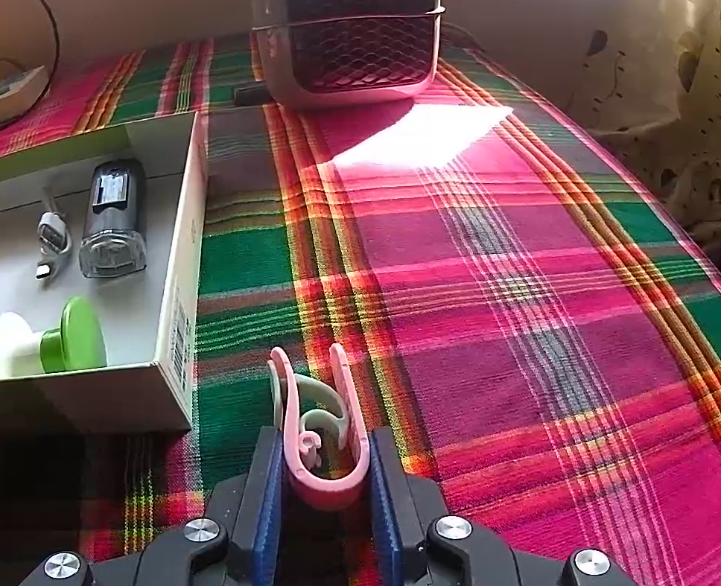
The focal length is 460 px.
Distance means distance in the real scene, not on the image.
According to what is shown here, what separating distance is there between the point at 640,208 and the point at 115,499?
0.286m

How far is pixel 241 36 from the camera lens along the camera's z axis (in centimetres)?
42.2

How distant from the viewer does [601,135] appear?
0.504m

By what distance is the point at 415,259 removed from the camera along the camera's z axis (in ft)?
0.605

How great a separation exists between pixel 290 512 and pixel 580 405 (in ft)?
0.328

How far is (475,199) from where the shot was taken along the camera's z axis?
0.712ft

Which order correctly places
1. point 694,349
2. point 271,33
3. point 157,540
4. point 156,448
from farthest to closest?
point 271,33 > point 694,349 > point 156,448 > point 157,540

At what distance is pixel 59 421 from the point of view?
0.111 meters

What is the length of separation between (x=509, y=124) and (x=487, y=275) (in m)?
0.157

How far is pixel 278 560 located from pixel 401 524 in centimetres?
4.6

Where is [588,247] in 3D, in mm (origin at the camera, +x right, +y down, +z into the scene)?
(108, -23, 198)

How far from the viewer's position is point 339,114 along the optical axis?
0.276m

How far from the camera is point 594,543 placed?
106mm

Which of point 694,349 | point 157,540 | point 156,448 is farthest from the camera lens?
point 694,349

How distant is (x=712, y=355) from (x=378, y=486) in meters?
0.164

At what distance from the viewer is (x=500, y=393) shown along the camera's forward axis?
0.142 m

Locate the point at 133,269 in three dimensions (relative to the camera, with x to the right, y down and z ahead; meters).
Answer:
(-0.090, -0.010, 0.167)

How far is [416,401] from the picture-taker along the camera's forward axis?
13.9 centimetres

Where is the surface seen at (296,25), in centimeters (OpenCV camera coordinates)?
(-3.2, -15.1, 22.5)

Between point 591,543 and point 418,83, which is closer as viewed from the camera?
point 591,543

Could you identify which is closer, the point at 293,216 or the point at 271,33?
the point at 293,216

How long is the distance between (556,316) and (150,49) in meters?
0.474

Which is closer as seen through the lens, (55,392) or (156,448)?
(55,392)
